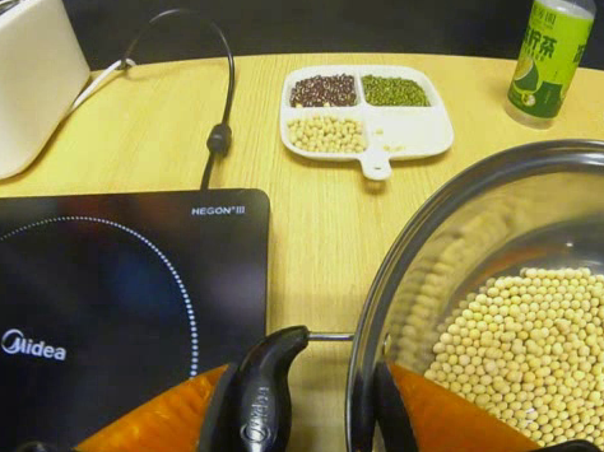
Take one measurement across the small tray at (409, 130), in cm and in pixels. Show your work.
True size ≈ 15.3 cm
Opposite edges: (279, 122), (450, 122)
Size in pixels = 450 - 279 = 171 px
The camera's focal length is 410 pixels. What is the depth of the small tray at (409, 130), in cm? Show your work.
Depth = focal length · true size / size in pixels = 410 · 15.3 / 171 = 36.7 cm
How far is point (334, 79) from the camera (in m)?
0.400
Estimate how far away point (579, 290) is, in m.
0.192
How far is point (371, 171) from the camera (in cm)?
30.6
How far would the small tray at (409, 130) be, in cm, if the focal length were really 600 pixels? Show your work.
Depth = focal length · true size / size in pixels = 600 · 15.3 / 171 = 53.7 cm
